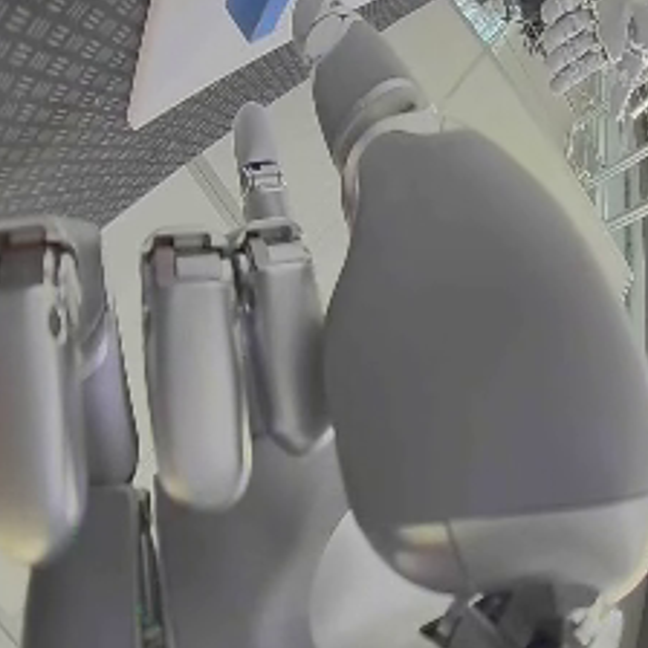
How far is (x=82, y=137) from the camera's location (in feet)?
0.464

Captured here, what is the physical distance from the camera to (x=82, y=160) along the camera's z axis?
15.7 centimetres

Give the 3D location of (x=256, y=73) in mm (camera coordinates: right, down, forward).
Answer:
(-50, -137, 246)

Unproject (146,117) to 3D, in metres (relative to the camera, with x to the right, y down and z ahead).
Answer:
(-0.087, -0.074, 0.165)

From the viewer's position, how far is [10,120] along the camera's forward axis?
97 millimetres

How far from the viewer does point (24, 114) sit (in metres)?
0.101

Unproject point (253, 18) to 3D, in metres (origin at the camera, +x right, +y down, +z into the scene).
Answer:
(-0.024, -0.075, 0.105)

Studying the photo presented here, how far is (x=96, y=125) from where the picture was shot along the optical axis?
0.144 metres

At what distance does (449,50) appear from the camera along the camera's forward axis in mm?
1152

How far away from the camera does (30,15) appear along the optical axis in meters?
0.072

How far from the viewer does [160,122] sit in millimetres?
192

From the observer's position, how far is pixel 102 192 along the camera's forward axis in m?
0.203
